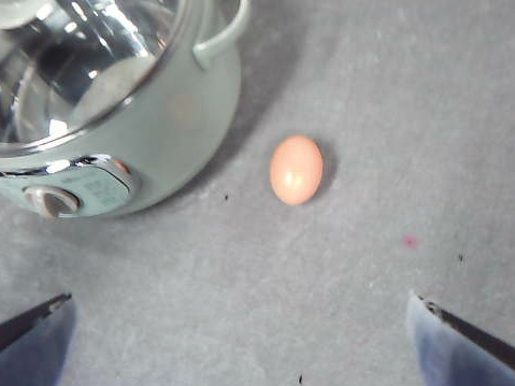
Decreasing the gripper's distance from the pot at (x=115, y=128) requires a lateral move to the left.
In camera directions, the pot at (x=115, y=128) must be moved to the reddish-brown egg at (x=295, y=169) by 124 mm right, 22 mm down and 55 mm forward.
